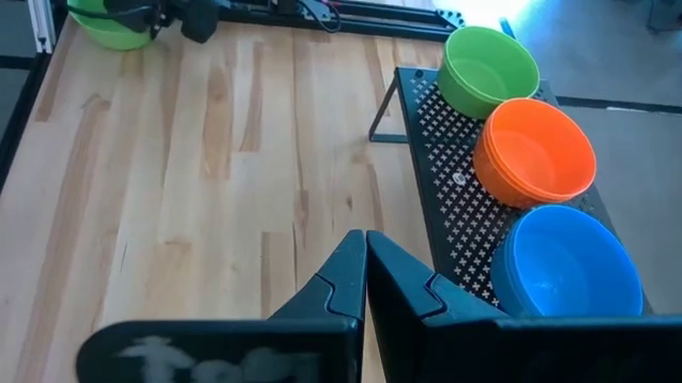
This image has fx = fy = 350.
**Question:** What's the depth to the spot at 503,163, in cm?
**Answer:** About 34.1 cm.

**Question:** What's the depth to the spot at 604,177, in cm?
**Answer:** About 195.3 cm.

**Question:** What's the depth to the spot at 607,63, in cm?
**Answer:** About 248.5 cm.

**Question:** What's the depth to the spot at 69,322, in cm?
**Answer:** About 38.2 cm.

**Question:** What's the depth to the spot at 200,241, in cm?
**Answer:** About 45.2 cm.

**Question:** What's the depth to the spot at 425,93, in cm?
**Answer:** About 43.7 cm.

